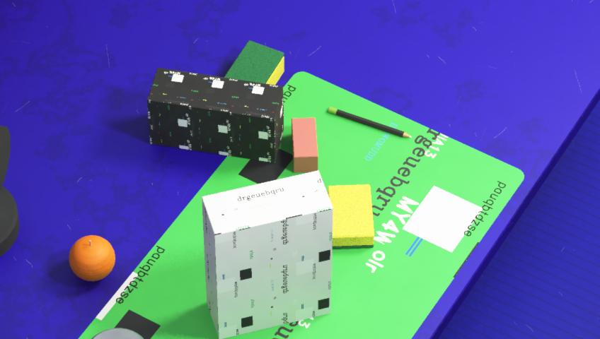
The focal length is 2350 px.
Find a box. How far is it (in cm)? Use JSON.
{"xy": [216, 114], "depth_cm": 321.6}
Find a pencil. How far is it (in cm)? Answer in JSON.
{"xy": [368, 122], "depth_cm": 331.0}
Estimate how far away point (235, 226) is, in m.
2.916
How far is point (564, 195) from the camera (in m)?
4.086
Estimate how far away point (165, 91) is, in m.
3.230
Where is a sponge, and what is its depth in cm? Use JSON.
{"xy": [352, 216], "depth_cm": 317.7}
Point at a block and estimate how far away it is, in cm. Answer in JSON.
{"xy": [304, 145], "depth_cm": 324.7}
